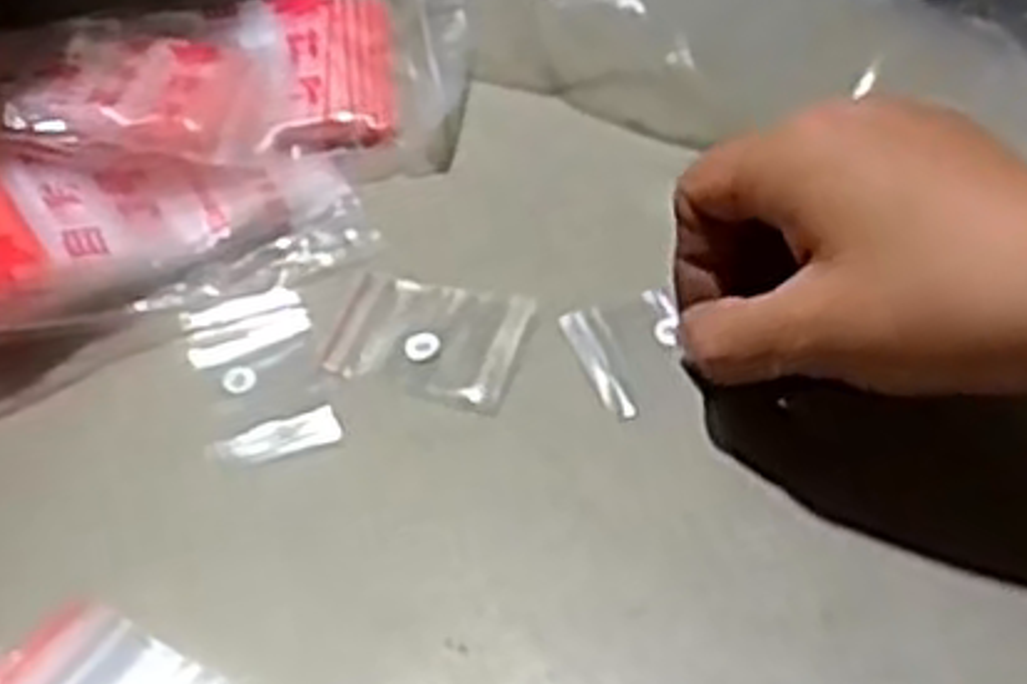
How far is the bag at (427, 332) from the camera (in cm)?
46.4
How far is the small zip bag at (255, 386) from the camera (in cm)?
46.1
